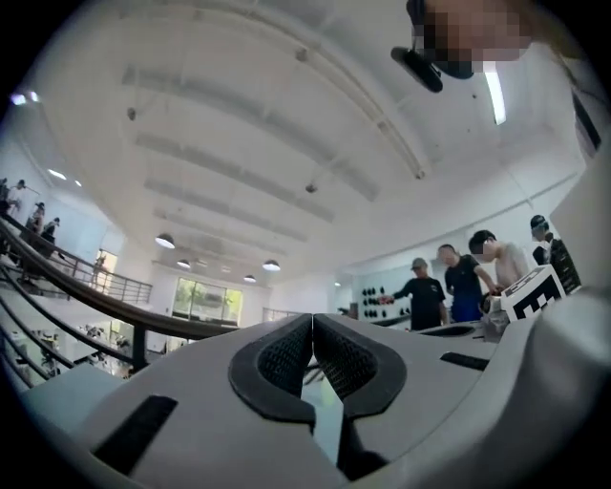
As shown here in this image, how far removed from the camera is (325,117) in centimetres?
180.5

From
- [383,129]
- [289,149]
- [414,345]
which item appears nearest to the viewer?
[414,345]

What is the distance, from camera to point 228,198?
331.7 centimetres

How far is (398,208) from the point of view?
9.097 feet

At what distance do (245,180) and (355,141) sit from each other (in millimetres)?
2330

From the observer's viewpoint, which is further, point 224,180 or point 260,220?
point 260,220

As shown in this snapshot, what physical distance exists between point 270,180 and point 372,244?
2717mm

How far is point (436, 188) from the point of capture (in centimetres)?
213.5

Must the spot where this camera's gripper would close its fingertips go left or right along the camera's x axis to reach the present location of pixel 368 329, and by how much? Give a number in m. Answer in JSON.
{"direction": "right", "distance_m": 0.026}

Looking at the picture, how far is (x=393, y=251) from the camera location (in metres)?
2.766

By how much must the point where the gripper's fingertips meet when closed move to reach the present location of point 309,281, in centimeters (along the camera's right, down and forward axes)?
(-1.0, 122.4, 461.6)

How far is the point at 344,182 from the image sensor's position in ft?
9.251

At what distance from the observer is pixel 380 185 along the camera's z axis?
2973 millimetres

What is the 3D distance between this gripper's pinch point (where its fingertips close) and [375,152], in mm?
2971

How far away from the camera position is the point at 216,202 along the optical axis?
346.8 centimetres

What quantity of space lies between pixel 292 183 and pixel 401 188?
2.421 m

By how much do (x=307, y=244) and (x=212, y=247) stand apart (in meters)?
3.715

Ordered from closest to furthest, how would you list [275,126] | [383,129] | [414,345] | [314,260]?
[414,345], [383,129], [275,126], [314,260]

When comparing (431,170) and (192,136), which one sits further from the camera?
(431,170)

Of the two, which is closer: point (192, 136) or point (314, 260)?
point (192, 136)

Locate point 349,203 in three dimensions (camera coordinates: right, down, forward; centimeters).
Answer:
(102.5, -100.7, 356.6)

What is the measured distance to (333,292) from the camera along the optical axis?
4.155 metres

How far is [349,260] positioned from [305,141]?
283.9 centimetres

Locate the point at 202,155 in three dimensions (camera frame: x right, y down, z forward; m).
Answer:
(-2.166, -1.784, 2.265)

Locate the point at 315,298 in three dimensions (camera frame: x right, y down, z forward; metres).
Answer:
(0.176, 1.731, 4.336)

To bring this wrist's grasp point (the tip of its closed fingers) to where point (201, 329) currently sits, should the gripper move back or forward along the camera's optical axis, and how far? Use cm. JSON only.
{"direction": "forward", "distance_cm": 35.5}

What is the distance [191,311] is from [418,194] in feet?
25.968
